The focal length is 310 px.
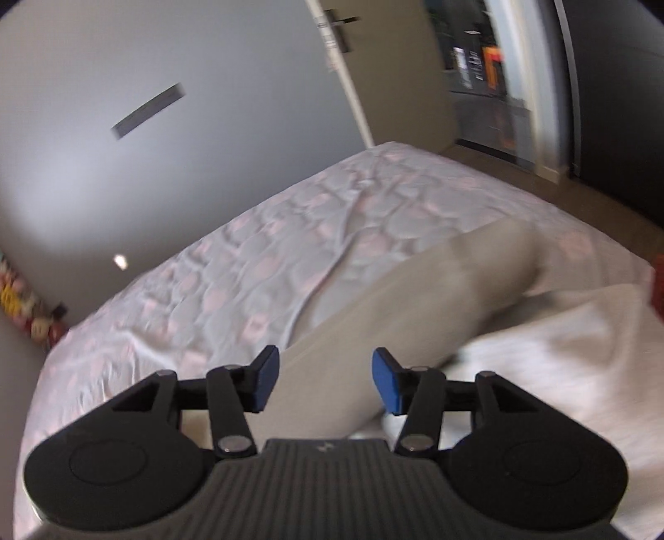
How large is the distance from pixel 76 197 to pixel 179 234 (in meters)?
0.727

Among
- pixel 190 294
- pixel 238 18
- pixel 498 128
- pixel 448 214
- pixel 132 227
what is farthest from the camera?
pixel 498 128

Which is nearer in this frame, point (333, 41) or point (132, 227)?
point (333, 41)

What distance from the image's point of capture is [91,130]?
3.912 feet

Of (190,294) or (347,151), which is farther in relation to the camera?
(347,151)

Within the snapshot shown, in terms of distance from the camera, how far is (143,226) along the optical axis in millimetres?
1601

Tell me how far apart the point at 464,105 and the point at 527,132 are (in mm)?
1000

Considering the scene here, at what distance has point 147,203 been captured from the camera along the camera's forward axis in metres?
1.544

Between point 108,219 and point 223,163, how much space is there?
2.558 feet

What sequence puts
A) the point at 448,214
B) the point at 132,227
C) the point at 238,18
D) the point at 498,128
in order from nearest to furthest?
the point at 448,214
the point at 238,18
the point at 132,227
the point at 498,128

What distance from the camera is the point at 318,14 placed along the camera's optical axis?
1.115m

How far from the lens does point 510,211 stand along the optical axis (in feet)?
1.817

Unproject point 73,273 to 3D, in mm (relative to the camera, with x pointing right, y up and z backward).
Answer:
(-1667, 32, -1532)

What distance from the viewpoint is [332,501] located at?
41 mm

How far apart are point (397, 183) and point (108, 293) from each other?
1931mm

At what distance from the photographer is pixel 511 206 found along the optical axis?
0.564 metres

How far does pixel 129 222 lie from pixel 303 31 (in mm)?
1468

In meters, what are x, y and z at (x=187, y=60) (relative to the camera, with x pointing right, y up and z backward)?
(-0.734, 1.143, -1.215)

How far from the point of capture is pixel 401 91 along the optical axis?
4.975 feet

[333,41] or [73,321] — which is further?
[73,321]

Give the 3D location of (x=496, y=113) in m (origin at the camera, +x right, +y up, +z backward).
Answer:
(1.490, 1.446, -2.146)

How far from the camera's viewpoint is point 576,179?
1.211 meters

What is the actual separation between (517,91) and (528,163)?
1.321m
